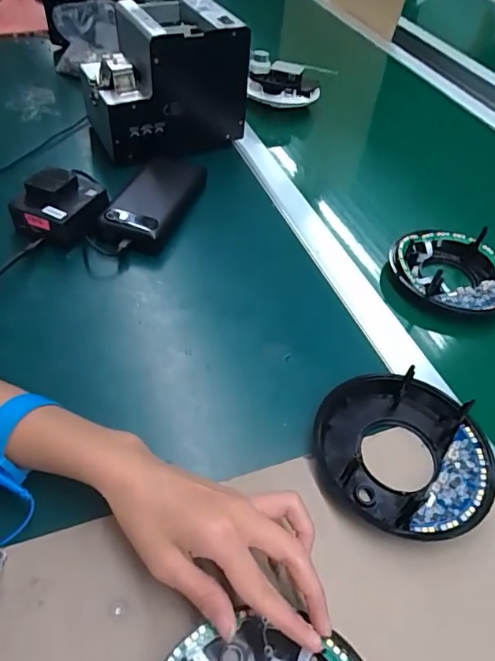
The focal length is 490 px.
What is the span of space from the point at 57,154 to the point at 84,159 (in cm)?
4.7

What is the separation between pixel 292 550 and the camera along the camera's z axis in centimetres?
28.0

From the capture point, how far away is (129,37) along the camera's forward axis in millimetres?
547

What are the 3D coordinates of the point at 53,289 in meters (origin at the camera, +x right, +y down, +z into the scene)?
(-0.184, -0.039, 0.458)

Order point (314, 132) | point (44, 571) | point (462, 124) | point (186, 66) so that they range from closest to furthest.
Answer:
point (44, 571)
point (186, 66)
point (314, 132)
point (462, 124)

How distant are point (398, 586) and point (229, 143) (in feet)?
1.792

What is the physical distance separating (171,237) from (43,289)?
0.141 m

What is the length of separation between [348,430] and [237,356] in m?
0.116

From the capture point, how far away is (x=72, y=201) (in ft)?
1.608

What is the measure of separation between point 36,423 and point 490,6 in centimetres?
167.2

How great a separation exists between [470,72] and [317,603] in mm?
979

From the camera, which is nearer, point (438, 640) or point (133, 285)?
point (438, 640)

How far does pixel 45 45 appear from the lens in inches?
31.90

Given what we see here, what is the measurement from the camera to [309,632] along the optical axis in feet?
0.863

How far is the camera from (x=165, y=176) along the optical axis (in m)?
0.576

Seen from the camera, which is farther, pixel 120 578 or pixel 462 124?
pixel 462 124

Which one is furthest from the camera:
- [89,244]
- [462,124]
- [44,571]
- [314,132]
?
[462,124]

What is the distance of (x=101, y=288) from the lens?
475 mm

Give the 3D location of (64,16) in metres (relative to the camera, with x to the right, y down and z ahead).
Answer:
(-0.257, -0.440, 0.673)

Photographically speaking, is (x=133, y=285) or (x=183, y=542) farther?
(x=133, y=285)

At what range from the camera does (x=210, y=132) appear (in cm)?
62.9

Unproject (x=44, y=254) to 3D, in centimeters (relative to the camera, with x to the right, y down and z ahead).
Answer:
(-20.4, -7.6, 48.4)

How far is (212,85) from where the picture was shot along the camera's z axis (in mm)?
596
